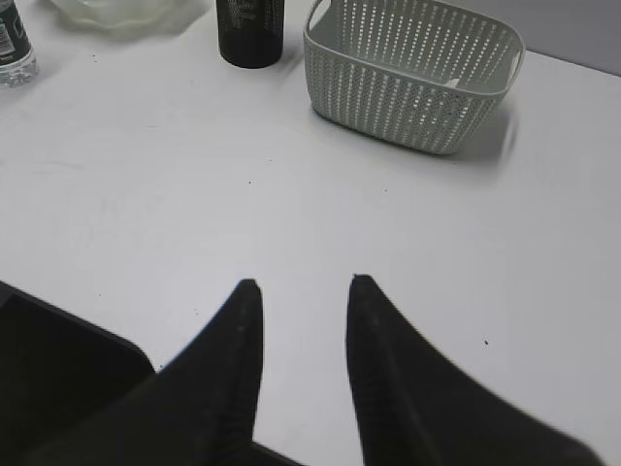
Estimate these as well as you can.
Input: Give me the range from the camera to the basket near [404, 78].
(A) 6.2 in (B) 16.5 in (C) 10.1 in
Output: (B)
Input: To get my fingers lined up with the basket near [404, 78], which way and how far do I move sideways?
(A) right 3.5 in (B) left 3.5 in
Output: (A)
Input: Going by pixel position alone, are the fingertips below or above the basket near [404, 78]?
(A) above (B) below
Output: (B)
